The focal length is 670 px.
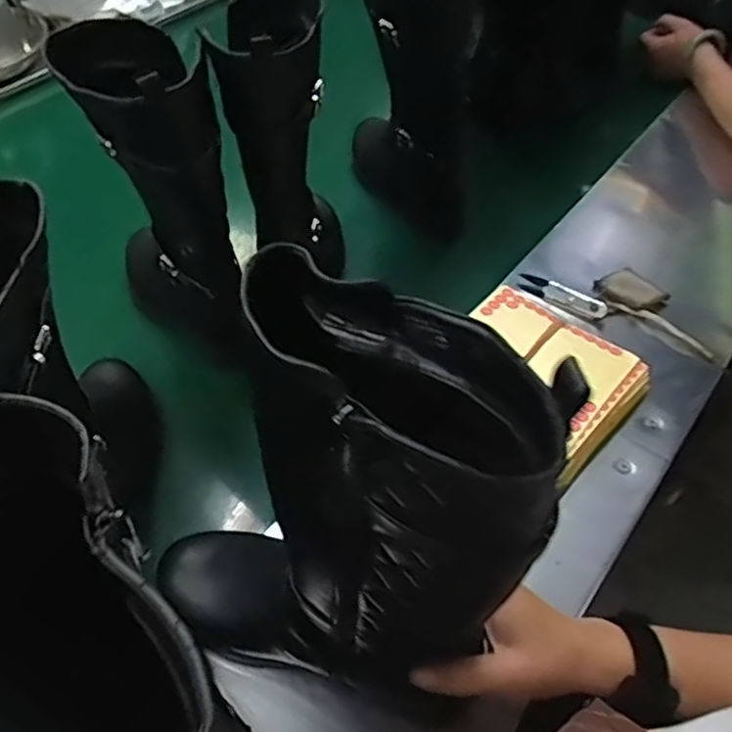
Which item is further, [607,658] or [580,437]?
[580,437]

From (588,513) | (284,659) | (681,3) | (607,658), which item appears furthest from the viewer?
(681,3)

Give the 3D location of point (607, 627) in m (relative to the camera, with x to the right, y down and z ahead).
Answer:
(0.154, 0.168, 0.429)

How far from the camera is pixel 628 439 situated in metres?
0.634

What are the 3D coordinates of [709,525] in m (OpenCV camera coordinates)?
(0.687, 0.318, 1.343)

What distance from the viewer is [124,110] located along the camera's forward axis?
466 millimetres

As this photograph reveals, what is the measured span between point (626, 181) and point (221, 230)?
5.574 ft

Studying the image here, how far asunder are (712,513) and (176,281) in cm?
116.3

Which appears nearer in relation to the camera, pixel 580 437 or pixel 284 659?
pixel 284 659

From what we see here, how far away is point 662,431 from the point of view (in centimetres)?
64.2

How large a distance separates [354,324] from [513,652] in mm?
227

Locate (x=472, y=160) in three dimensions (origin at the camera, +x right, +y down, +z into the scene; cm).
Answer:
(13.5, -26.1, 85.3)

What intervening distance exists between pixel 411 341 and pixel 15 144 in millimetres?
1144

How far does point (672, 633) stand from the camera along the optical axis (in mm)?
442

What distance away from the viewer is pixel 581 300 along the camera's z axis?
28.84 inches

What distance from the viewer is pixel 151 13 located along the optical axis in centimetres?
116.9

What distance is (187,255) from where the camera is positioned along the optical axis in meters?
0.631

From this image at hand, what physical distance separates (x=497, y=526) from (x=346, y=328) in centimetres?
11.4

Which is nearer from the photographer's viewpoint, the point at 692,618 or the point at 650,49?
the point at 650,49

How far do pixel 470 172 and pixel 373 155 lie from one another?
0.416 feet

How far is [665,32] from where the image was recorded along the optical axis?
116.8 cm

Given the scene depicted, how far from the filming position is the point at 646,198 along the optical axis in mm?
2042

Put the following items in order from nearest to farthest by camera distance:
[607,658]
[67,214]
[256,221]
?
[607,658], [256,221], [67,214]
